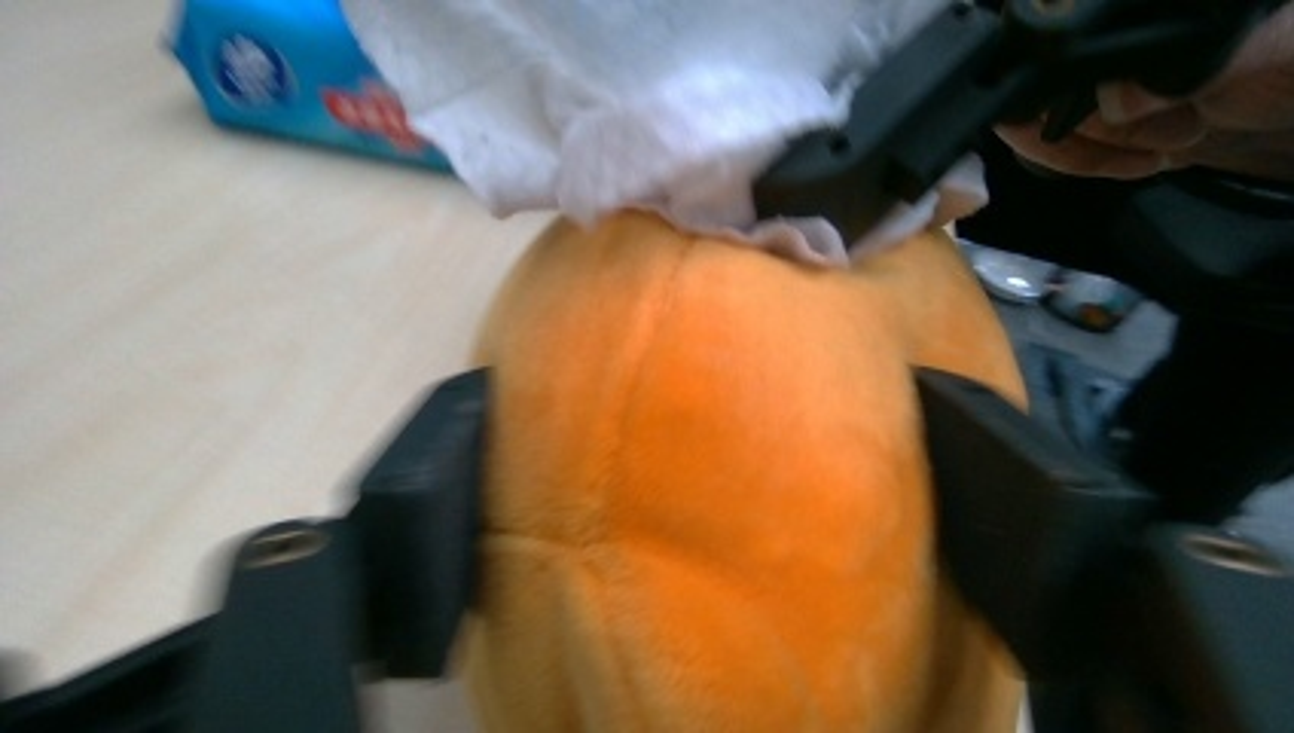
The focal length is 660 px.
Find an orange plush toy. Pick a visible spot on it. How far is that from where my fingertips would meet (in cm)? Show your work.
Where the fingertips would meet: pixel (707, 405), depth ≈ 11.2 cm
Orange plush toy: pixel (715, 590), depth ≈ 7.0 cm
Ahead = object depth - fingertip depth = 7.0 - 11.2 = -4.2 cm
Right of the fingertips ≈ -0.3 cm
Down from the fingertips ≈ 1.7 cm
Total distance = √(ahead² + right² + down²) = √((-4.2)² + (-0.3)² + 1.7²) = 4.5 cm
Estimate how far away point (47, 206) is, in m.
0.244
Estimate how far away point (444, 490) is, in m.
0.070
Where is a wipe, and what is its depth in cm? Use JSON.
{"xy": [599, 105], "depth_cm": 8.8}
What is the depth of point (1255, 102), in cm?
14.4
